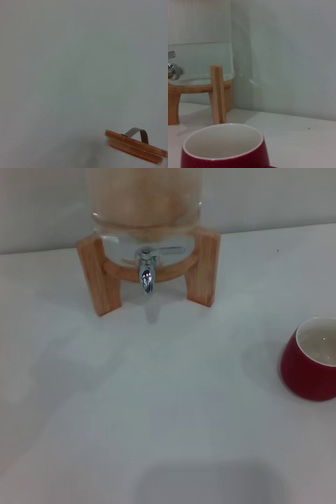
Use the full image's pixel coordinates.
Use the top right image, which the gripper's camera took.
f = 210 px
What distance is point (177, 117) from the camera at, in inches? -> 20.2
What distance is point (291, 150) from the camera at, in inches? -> 14.7
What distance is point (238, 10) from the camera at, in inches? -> 21.0
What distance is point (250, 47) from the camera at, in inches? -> 21.4
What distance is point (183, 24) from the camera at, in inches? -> 15.7
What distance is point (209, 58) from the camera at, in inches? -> 16.8
